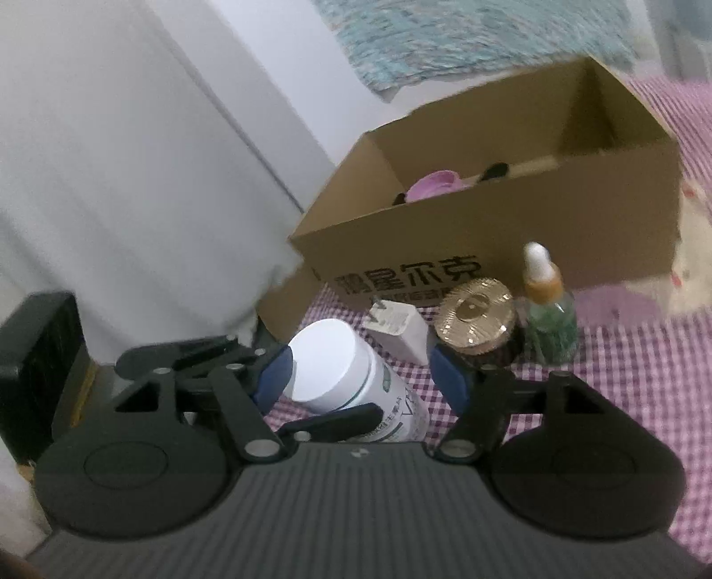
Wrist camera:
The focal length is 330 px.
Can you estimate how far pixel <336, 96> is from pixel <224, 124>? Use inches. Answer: Around 17.1 inches.
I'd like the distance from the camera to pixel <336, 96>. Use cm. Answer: 112.5 centimetres, roughly.
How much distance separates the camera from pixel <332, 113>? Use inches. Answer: The camera is 43.1 inches from pixel <332, 113>.
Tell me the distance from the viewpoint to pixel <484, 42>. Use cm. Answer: Its depth is about 100.0 centimetres.
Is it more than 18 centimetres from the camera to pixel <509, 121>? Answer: yes
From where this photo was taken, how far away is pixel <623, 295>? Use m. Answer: 0.186 metres, roughly.
